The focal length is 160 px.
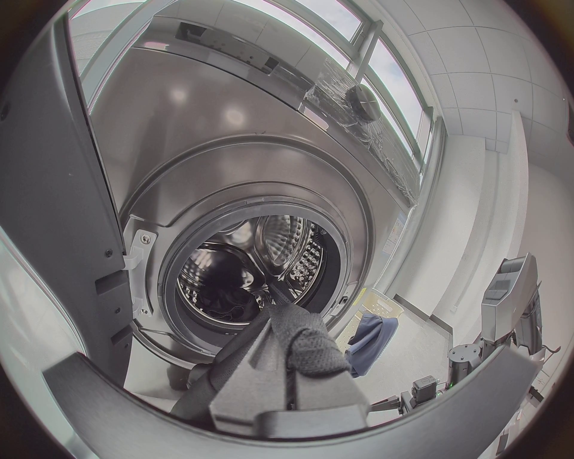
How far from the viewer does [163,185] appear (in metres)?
0.127

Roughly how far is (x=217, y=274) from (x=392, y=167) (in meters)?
0.573

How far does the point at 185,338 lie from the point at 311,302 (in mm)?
272

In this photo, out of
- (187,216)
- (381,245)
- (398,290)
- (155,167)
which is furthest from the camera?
(398,290)

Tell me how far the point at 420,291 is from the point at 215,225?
260.5cm

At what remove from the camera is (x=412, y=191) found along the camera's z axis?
290mm

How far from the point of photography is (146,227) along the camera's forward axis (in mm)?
132

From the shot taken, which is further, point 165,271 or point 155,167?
point 165,271

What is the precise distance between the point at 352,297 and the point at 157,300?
14.89 inches

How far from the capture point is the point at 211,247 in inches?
17.67

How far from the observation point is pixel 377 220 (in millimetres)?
273

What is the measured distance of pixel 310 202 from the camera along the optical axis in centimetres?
20.4

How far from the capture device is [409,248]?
1.833 meters

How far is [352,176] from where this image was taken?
8.34 inches

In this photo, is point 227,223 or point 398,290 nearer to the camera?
point 227,223

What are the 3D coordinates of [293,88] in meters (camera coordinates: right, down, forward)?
(0.007, -0.152, 0.133)

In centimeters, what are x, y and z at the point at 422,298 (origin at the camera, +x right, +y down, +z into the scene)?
(189.1, 96.9, 161.0)

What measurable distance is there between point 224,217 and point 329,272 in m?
0.246

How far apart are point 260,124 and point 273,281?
55.3cm

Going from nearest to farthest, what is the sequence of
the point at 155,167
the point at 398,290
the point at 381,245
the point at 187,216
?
the point at 155,167
the point at 187,216
the point at 381,245
the point at 398,290

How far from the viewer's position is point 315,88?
138 millimetres

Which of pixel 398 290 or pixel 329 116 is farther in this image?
pixel 398 290

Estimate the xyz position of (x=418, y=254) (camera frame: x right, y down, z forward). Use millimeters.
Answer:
(1839, 361, 1761)
